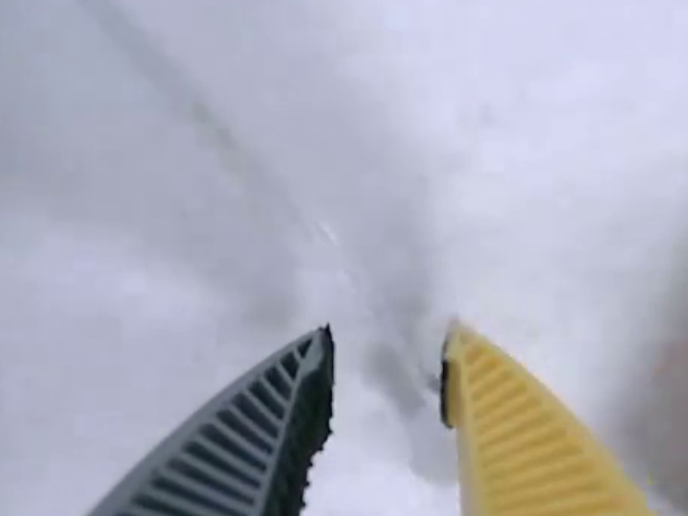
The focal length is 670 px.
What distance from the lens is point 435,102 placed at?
0.363 feet

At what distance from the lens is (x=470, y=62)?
0.107 meters

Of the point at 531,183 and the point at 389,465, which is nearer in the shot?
the point at 531,183

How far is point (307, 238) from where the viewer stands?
0.125 metres

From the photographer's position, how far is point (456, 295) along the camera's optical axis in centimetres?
13.0

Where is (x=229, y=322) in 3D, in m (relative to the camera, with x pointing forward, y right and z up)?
(0.136, -0.023, -0.013)

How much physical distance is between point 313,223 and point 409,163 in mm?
21

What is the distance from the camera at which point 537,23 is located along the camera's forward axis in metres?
0.103

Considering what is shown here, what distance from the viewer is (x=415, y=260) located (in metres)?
0.126

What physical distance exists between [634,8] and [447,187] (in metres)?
0.041

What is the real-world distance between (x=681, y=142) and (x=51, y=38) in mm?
104

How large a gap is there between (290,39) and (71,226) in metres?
0.054

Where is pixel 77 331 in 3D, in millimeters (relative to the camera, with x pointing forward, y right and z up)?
(139, -53, -15)

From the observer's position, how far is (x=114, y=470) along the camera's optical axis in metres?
0.159

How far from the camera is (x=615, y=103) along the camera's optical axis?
10.9 cm

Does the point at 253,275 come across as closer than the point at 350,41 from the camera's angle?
No

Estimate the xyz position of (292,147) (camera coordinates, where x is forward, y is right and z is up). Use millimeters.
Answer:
(116, -9, 19)

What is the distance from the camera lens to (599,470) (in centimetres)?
8.9

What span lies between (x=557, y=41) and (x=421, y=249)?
43 millimetres

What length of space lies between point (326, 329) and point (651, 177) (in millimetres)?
64
